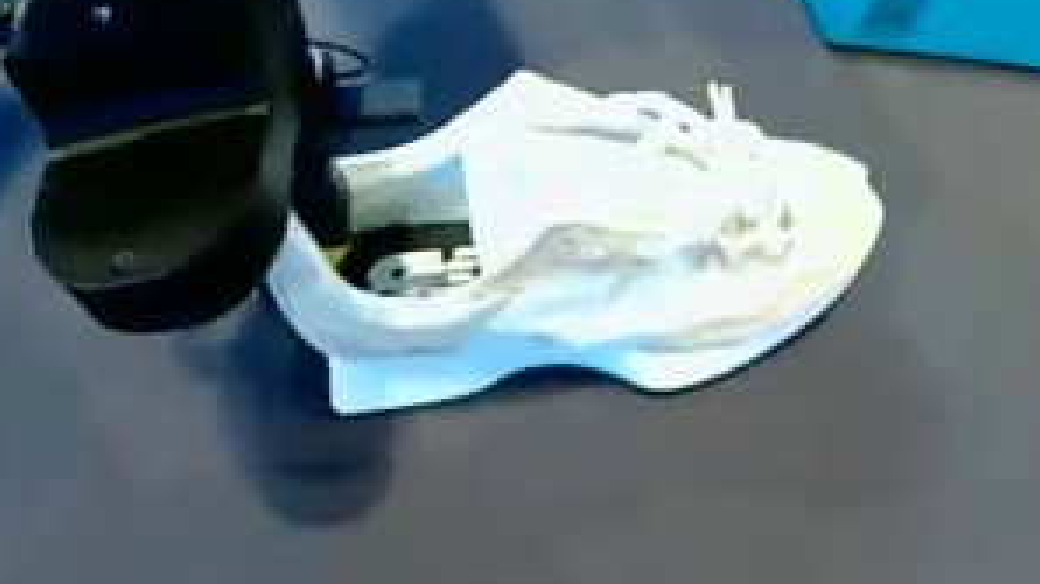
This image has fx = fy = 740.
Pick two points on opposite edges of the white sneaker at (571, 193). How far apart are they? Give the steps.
Actual size ≈ 12.3 cm
Opposite edges: (564, 86), (584, 372)
Size in the image = √((584 − 564)² + (372 − 86)²) = 287 px
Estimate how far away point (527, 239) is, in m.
0.258
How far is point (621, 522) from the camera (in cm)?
33.4
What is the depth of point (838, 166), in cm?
33.6
